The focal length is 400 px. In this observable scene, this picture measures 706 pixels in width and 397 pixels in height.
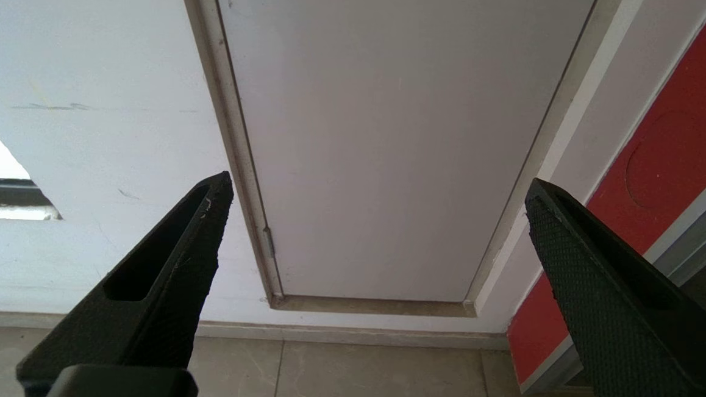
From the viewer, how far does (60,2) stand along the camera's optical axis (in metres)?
0.52

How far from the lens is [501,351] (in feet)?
3.89

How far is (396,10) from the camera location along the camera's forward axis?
54.3 cm

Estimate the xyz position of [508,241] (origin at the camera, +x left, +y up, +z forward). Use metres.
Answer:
(-0.339, -0.093, 0.868)

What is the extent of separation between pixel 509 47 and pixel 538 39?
4.0 cm

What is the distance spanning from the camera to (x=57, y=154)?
705mm

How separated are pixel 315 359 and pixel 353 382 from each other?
0.13m

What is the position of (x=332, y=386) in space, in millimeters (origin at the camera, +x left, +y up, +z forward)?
(58, -532, 1114)

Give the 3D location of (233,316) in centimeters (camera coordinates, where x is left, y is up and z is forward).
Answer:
(34.4, -33.6, 112.5)

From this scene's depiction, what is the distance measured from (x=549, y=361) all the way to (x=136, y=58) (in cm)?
96.4

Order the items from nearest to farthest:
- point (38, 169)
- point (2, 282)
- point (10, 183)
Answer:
point (38, 169)
point (10, 183)
point (2, 282)

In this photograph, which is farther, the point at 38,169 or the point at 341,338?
the point at 341,338

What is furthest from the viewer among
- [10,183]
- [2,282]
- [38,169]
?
[2,282]

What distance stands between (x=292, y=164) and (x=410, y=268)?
0.42 m

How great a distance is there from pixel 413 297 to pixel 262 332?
457 millimetres

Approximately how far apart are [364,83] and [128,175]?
1.571ft

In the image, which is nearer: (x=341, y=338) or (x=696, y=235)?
(x=696, y=235)

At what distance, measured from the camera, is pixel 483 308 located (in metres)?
1.04

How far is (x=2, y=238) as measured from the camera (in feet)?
2.96

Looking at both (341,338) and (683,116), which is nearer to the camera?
(683,116)

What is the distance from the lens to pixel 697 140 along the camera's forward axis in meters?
0.51

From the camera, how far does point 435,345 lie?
46.59 inches

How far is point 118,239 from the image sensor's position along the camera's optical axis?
88.3 cm
